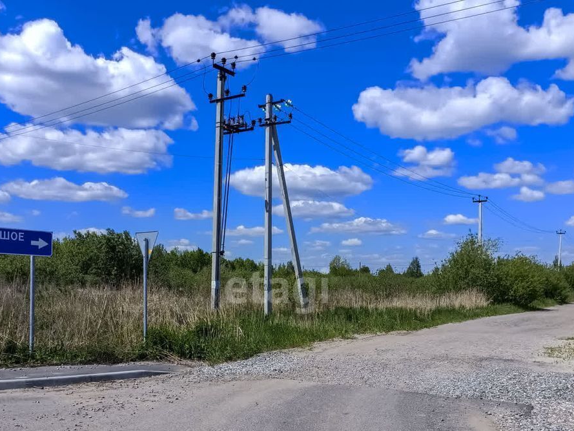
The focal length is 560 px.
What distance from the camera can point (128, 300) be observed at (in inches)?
553

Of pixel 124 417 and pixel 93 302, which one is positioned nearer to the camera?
pixel 124 417

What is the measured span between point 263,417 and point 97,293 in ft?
28.6

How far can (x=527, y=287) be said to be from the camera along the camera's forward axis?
130ft

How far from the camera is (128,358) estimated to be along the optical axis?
36.8ft

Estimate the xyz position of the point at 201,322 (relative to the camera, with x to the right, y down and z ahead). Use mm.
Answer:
(-2167, 2686, 14004)

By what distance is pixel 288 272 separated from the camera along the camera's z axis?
50.3m

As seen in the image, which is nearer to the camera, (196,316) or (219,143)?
(196,316)

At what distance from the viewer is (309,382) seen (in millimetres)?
9523

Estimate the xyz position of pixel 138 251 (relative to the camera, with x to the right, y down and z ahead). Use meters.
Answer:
(-9.06, 2.17, 33.82)

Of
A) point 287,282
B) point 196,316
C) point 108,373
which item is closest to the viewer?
point 108,373

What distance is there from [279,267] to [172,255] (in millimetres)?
14824

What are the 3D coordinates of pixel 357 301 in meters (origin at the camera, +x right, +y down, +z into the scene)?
(3.07, 3.75, 24.40)

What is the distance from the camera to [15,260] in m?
31.6

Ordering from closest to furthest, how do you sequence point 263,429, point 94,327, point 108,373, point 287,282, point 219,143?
point 263,429 < point 108,373 < point 94,327 < point 219,143 < point 287,282

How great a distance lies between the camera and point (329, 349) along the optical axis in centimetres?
1418

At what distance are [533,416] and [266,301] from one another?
1303 cm

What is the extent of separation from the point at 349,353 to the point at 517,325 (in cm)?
1359

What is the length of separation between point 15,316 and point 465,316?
22.2m

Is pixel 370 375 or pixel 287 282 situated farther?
pixel 287 282

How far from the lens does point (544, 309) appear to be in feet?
138

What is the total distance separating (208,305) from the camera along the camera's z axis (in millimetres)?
16962

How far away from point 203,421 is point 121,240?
27.6 metres
